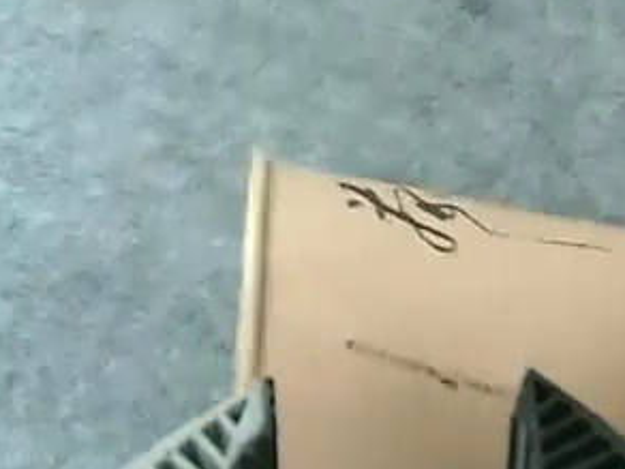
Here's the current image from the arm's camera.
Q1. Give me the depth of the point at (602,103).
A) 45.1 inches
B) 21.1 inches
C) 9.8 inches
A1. C

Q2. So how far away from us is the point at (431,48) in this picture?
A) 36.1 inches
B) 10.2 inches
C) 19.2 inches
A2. B

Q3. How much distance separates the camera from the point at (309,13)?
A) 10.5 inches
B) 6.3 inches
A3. A

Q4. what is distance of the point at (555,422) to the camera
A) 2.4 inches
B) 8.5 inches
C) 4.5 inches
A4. C

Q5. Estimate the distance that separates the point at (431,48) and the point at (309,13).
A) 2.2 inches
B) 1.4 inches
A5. B

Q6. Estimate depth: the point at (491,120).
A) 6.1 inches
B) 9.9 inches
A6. B

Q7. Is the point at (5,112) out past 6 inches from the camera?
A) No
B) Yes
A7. B

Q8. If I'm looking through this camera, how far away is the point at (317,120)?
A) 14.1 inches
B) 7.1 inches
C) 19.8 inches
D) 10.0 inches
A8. D

